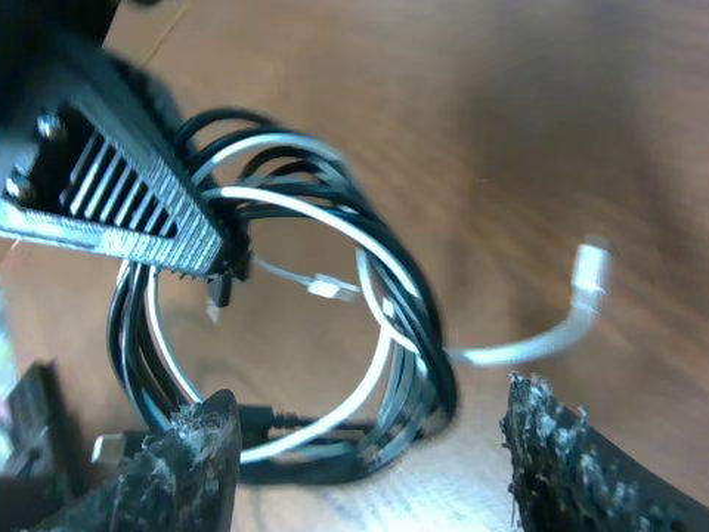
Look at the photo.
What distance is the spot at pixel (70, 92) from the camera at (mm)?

roughly 138 millimeters

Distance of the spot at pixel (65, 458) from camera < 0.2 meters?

nope

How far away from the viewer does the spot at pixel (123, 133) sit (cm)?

roughly 14.1 centimeters

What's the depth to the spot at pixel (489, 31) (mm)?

roughly 403 millimeters

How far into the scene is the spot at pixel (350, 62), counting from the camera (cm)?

roughly 49.6 centimeters

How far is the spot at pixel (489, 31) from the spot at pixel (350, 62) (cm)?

roughly 15.1 centimeters

